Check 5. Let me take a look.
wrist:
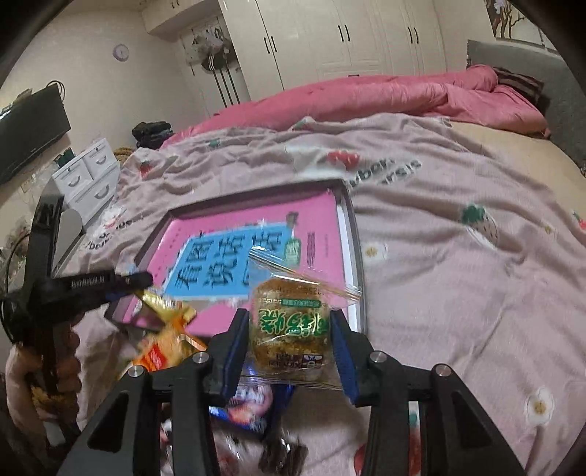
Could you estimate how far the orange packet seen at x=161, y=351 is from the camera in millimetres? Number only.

141

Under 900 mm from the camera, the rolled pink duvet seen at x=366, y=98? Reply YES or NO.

YES

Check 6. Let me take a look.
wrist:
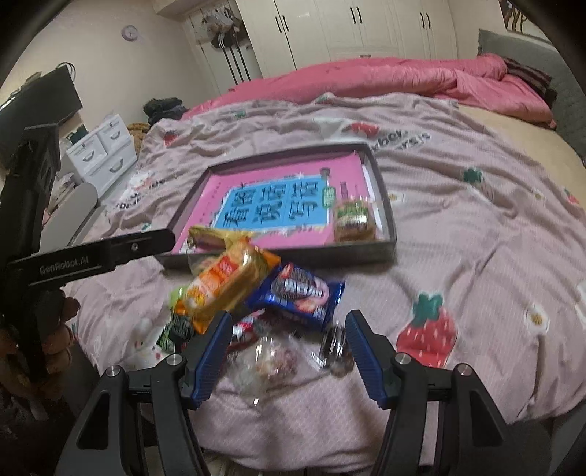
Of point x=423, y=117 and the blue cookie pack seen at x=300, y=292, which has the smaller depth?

blue cookie pack seen at x=300, y=292

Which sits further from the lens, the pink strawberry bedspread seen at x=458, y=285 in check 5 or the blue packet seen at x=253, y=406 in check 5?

pink strawberry bedspread

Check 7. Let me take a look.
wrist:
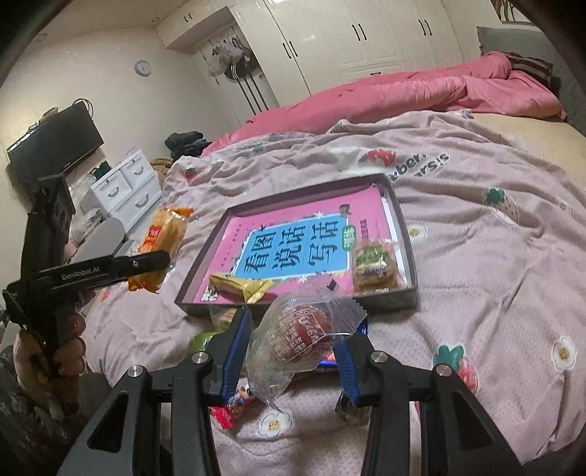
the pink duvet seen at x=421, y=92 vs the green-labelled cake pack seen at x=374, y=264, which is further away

pink duvet

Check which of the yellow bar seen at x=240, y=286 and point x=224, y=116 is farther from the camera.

point x=224, y=116

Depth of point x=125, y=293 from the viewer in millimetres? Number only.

405

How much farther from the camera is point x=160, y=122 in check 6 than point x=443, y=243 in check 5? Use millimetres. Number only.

416

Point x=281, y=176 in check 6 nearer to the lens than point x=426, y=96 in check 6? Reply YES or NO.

YES

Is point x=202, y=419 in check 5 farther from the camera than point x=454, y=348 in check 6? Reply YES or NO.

NO

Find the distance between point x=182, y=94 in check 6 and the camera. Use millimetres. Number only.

2004

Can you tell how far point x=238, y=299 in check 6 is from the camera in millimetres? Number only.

193

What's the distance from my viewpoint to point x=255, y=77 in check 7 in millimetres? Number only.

2396

